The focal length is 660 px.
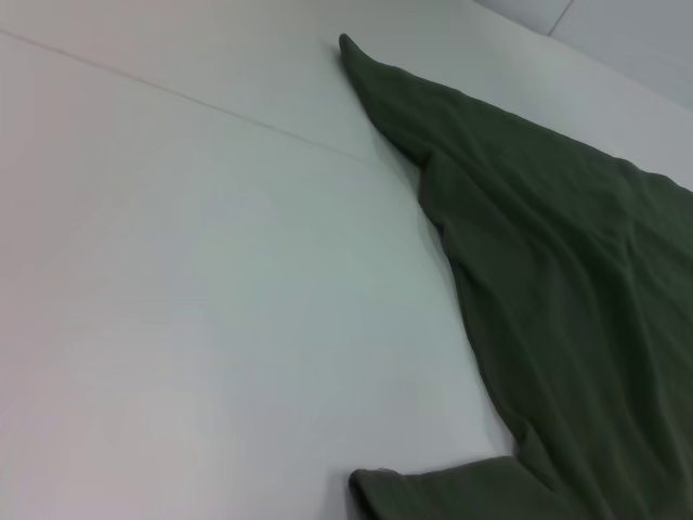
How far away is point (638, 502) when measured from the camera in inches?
11.71

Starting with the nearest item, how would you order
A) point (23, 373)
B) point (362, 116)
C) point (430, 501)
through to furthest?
point (23, 373), point (430, 501), point (362, 116)

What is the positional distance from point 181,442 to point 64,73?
22.1 centimetres

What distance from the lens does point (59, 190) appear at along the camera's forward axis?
0.281 m

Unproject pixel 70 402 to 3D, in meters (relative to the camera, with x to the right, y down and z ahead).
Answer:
(-0.086, 0.044, 0.213)

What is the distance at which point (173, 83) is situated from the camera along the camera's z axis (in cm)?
39.0

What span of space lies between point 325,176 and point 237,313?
144 mm

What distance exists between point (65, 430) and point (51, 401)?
11mm

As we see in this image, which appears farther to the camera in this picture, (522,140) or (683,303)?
(522,140)

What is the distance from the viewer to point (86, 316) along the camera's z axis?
0.240 meters

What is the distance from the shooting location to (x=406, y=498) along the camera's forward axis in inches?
9.76

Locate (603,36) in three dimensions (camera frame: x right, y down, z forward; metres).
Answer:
(0.412, -0.358, 1.041)

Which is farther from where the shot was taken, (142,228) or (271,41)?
(271,41)

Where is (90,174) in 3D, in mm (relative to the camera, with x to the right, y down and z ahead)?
(-111, -40, 297)

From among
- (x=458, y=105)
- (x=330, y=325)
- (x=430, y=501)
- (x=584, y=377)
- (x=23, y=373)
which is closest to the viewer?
(x=23, y=373)

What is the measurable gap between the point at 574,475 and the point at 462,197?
0.203m

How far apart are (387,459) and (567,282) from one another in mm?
223

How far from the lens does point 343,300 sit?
1.039ft

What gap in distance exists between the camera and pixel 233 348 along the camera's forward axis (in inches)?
10.32

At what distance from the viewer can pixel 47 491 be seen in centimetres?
19.0

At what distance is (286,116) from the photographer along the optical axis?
429mm

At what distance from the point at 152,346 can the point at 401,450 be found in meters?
0.106

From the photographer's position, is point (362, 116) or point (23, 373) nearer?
point (23, 373)
